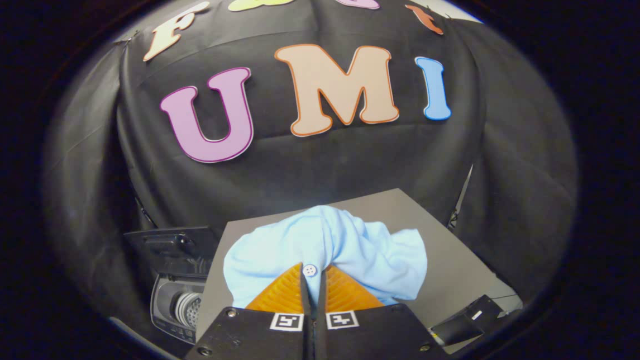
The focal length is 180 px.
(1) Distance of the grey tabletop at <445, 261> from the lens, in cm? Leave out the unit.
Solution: 18
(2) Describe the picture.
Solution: A gripper with orange fingers is at a light blue cloth item on a grey table, in front of a black curtain with colourful letters on it.
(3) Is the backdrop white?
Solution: No, the backdrop is black.
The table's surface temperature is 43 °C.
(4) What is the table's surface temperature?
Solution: The table's surface temperature is 43 °C.
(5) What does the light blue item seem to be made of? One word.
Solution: Fabric
